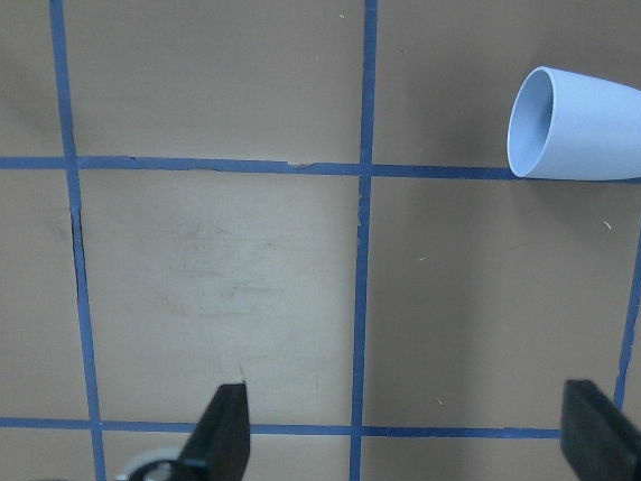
claw tip to the cup distance: 0.26 metres
